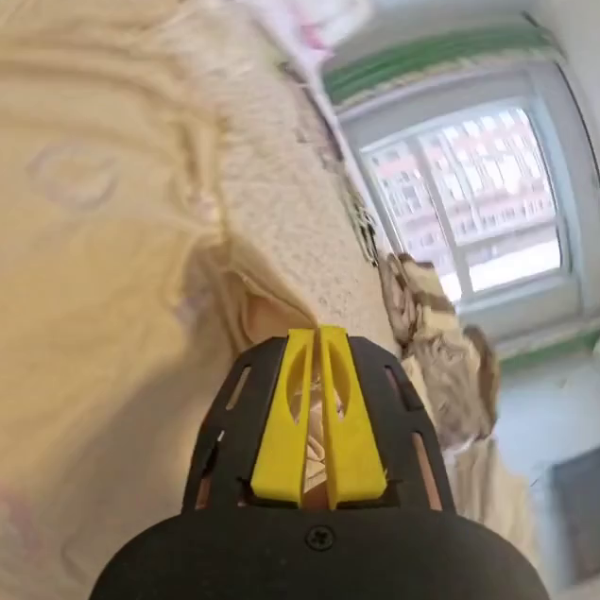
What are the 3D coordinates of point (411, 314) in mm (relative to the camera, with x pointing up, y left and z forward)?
(-49, -437, 991)

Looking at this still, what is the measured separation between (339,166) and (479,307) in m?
2.574

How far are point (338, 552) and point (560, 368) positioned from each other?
12.630ft

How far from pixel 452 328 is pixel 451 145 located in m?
2.357

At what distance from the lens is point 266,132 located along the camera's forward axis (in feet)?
2.069

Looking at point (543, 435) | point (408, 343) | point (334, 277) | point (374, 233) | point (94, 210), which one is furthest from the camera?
point (543, 435)

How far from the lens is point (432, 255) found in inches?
112.11

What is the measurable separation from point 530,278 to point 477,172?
4.640 ft

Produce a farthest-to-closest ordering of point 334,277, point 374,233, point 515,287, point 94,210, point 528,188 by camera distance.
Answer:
point 515,287
point 528,188
point 374,233
point 334,277
point 94,210

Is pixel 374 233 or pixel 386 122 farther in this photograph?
pixel 386 122

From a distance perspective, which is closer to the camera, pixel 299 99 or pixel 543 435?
pixel 299 99

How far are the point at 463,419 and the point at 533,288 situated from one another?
2.787 metres

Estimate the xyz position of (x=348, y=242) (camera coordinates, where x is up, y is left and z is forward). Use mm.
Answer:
(201, -163, 903)

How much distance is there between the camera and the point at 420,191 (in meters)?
2.617

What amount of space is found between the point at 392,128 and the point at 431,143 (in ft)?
1.457

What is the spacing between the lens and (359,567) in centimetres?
3.3

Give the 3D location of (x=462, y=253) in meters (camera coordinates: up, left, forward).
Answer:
(0.584, -1.857, 2.725)

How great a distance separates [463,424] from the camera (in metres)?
0.762

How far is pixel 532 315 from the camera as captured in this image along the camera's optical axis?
244.8cm

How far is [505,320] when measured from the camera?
2618 mm

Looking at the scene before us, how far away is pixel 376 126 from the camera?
235.2 cm

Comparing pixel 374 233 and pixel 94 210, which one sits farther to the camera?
pixel 374 233

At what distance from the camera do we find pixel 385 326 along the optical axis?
0.959 metres
